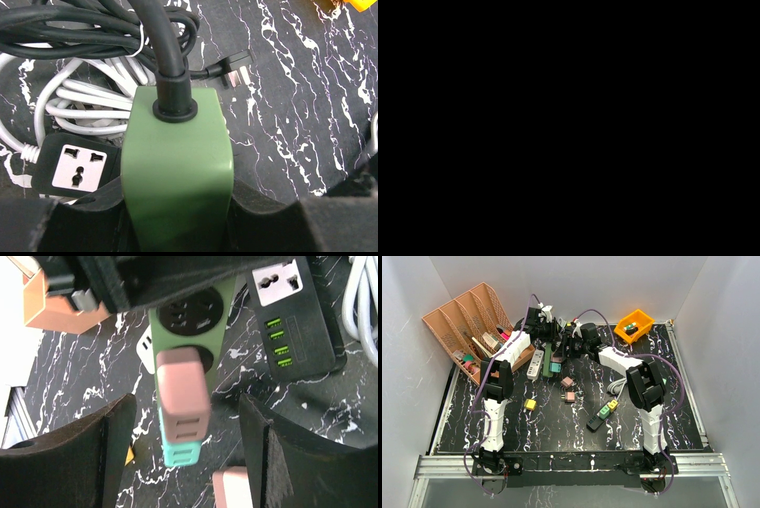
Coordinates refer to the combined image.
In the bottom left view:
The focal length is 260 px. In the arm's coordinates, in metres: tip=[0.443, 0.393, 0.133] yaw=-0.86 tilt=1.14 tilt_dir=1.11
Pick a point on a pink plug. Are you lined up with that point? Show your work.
Pink plug: pixel (183, 392)
Going straight down, the gripper lands at: (185, 398)
Error right in the picture ≈ 0.005 m
Error up in the picture ≈ 0.003 m
Picture right, in the arm's axes = (cos(yaw), sin(yaw)) = (cos(-0.86), sin(-0.86)) = (0.652, -0.758)
Picture up, in the arm's axes = (-sin(yaw), cos(yaw)) = (0.758, 0.652)
Move = error right * picture right + error up * picture up = 0.005 * (0.652, -0.758) + 0.003 * (0.758, 0.652) = (0.006, -0.002) m
Target = tip + move = (0.443, 0.393) + (0.006, -0.002) = (0.449, 0.391) m
Distance to move = sqrt(0.006^2 + (-0.002)^2) = 0.006 m
Lined up (within 0.02 m)? 0.006 < 0.02, so yes
